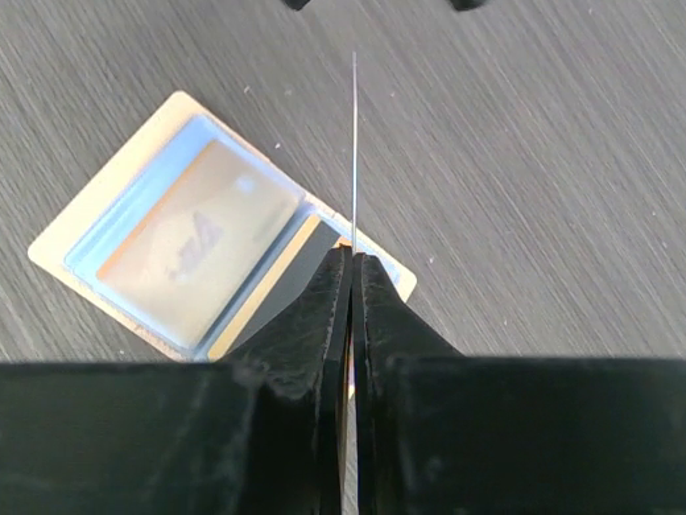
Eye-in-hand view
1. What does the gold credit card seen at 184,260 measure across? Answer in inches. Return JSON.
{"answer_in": 2.1}
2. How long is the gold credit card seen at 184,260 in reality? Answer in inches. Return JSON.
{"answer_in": 3.3}
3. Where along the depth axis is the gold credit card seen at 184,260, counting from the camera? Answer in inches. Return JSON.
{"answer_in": 10.3}
